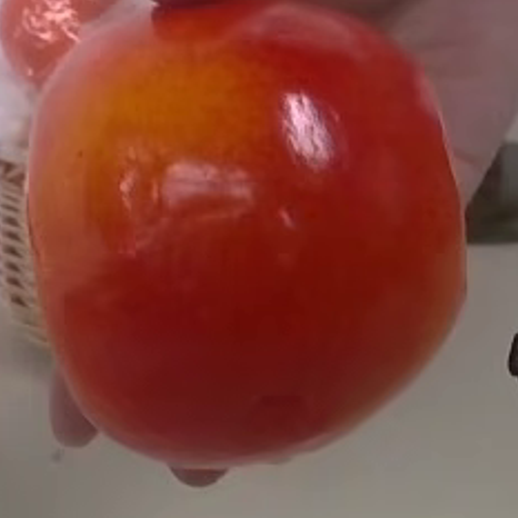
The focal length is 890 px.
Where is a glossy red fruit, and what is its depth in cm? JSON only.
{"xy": [243, 227], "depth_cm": 10.2}
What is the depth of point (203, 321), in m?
0.104
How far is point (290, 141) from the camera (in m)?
0.103
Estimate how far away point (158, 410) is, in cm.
11.1
